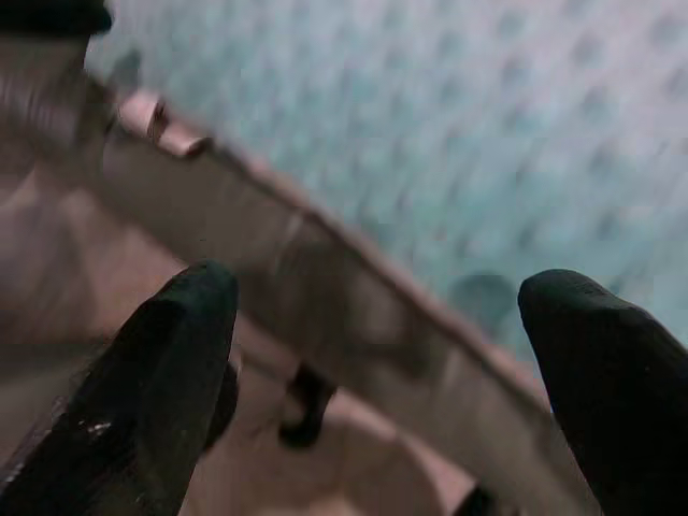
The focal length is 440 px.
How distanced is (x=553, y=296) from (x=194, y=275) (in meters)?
0.076

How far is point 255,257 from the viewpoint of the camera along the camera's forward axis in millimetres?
270

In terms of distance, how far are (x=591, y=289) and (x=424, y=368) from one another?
140 millimetres

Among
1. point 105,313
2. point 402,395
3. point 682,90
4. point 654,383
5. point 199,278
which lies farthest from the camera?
point 105,313

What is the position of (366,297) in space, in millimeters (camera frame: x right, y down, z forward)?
(11, 23, 228)

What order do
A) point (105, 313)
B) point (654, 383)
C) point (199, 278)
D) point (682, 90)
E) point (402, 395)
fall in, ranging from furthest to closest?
1. point (105, 313)
2. point (402, 395)
3. point (682, 90)
4. point (199, 278)
5. point (654, 383)

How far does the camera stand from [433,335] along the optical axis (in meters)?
0.211

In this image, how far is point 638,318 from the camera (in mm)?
73

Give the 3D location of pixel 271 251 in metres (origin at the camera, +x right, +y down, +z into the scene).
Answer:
(-0.045, -0.001, 0.264)

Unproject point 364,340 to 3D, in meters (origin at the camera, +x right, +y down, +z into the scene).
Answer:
(0.011, 0.047, 0.232)

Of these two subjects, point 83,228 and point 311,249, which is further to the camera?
point 83,228

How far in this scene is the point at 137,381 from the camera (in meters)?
0.060

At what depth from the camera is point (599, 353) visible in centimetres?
7.3

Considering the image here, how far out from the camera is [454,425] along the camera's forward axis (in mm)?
212

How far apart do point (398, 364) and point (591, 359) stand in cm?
15.5

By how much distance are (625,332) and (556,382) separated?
0.022 meters

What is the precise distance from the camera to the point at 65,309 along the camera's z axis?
2.940 ft

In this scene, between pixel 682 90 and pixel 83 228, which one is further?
pixel 83 228

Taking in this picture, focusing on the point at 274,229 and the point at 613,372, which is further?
the point at 274,229

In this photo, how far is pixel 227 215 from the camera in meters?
0.285

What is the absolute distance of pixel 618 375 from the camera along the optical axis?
6.8cm

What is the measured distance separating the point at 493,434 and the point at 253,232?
176 millimetres

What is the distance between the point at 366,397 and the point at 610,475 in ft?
0.570
